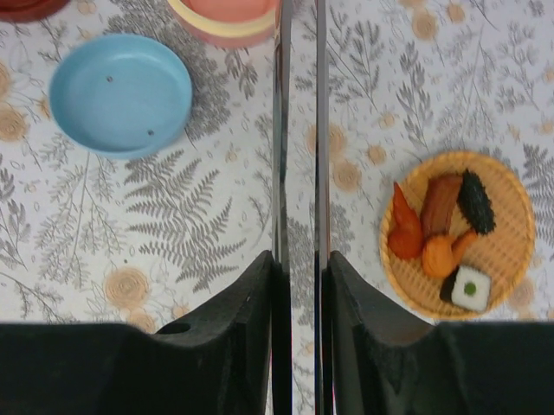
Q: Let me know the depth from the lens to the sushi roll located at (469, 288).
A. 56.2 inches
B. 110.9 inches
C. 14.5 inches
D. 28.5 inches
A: C. 14.5 inches
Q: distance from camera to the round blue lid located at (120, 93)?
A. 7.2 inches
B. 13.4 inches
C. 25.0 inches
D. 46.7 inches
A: B. 13.4 inches
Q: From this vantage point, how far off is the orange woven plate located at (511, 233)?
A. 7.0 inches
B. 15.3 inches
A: B. 15.3 inches
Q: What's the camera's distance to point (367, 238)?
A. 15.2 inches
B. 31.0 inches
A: A. 15.2 inches
